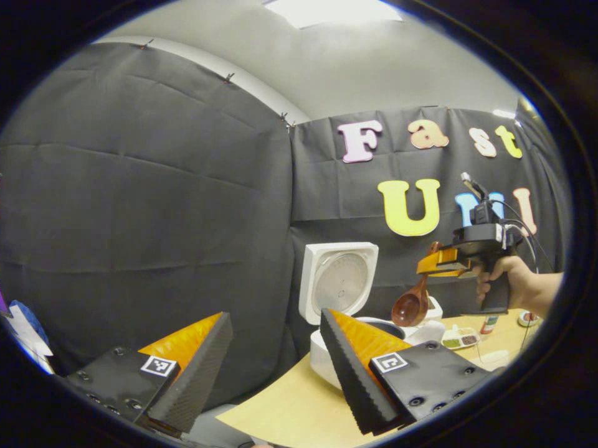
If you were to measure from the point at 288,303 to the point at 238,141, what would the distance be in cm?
111.4

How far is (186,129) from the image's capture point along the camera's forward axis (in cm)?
64.1

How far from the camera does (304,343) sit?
106.9cm

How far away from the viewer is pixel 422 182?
0.92 meters

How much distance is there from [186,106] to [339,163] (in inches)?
37.25

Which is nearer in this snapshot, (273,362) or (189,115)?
(189,115)

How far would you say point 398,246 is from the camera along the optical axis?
936 mm

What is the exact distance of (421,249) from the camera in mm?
880

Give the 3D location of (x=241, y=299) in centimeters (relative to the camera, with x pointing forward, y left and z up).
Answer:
(86.8, 26.9, -41.8)

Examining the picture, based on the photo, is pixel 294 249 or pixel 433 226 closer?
pixel 433 226

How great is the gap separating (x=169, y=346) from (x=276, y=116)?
61.44 inches

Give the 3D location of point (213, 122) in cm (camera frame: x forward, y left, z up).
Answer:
(77.6, 38.9, 56.4)

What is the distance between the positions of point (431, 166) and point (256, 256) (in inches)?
44.70

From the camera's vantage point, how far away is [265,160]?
1114 millimetres

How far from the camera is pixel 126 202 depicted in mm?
452

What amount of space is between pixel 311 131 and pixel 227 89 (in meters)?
0.71

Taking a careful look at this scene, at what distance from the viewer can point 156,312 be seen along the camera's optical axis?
0.51 m

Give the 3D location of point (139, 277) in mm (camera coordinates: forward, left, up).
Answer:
(480, 523, -204)

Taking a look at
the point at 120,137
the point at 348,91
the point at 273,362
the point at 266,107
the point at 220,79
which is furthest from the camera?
the point at 348,91

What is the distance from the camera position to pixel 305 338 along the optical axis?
1.07 metres

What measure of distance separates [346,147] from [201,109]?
0.91 m

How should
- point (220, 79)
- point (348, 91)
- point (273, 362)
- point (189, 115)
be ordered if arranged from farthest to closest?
point (348, 91) → point (273, 362) → point (220, 79) → point (189, 115)

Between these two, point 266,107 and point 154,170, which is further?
point 266,107
